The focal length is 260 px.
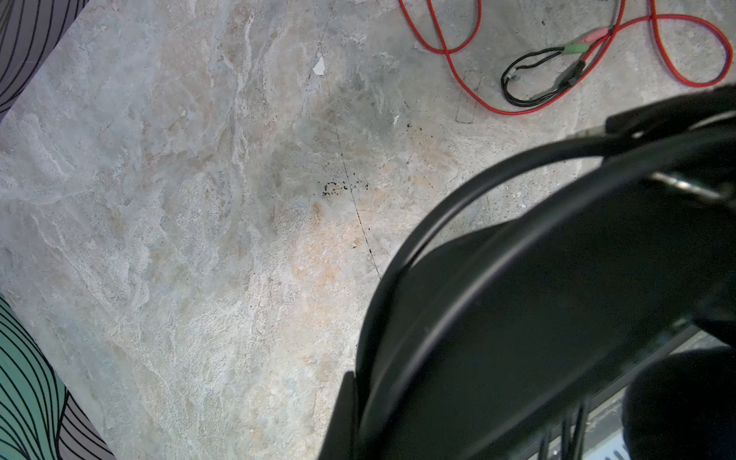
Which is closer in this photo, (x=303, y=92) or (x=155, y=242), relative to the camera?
(x=303, y=92)

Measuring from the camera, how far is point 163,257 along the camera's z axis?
0.350 metres

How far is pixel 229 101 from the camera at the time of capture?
33.1 centimetres

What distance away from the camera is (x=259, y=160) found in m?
0.327

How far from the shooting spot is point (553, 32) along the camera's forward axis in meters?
0.277

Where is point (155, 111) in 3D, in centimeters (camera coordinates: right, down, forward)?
(-27.8, -15.7, 34.6)

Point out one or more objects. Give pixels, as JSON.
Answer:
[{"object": "red cable", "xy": [453, 68]}]

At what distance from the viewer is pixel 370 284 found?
0.311 metres

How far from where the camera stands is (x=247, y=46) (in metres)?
0.326

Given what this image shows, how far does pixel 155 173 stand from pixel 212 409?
1.004 ft

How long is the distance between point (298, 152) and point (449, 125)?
0.181 m

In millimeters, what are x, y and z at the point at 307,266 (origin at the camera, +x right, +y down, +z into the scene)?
(-69, 35, 322)

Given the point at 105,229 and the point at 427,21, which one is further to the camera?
the point at 105,229

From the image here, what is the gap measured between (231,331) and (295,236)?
5.73 inches

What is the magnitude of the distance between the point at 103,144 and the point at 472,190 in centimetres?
49.4

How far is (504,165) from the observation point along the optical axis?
8.1 cm

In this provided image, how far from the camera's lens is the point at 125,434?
0.365m
